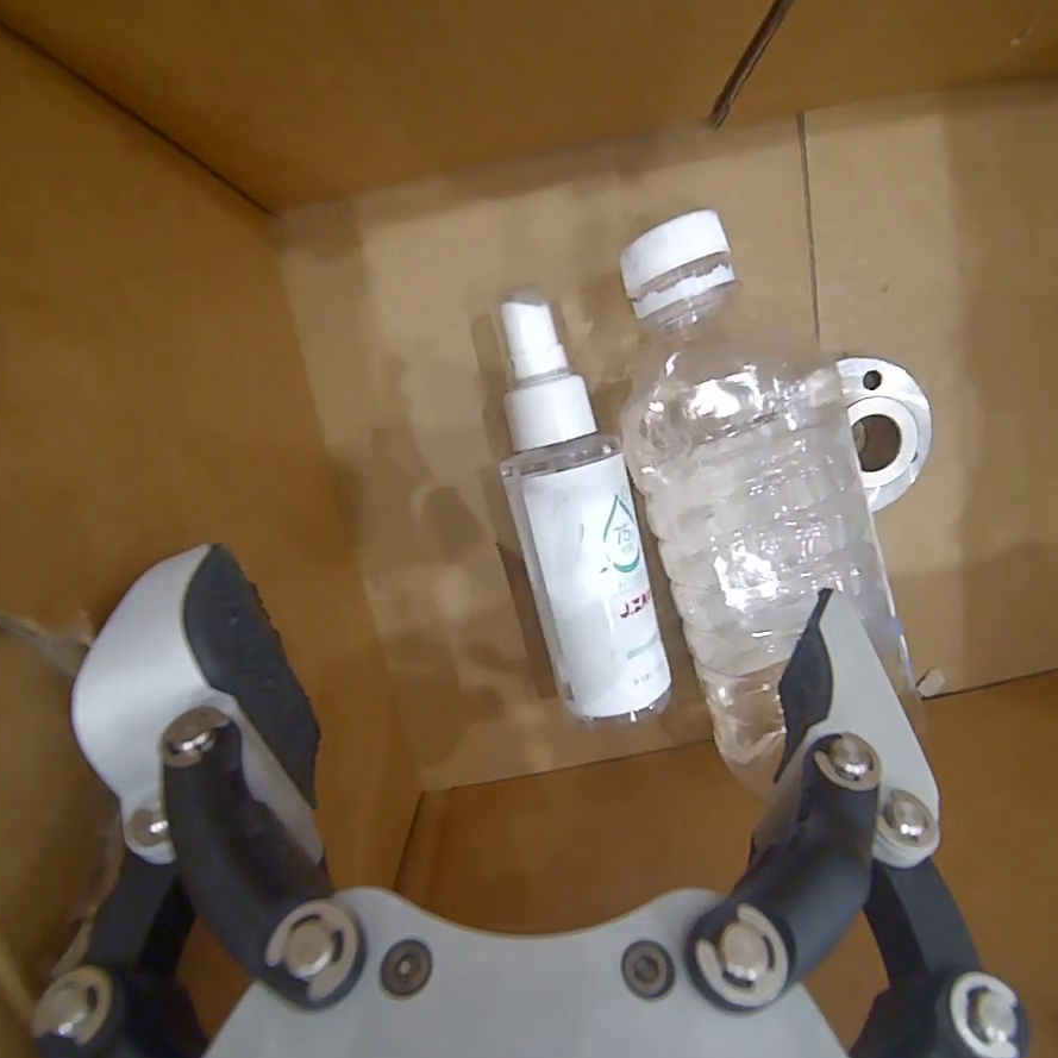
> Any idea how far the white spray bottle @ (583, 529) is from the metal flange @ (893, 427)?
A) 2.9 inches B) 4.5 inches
B
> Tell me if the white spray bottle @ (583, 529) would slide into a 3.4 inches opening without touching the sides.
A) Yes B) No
A
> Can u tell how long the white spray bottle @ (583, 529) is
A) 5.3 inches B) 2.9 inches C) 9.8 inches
A
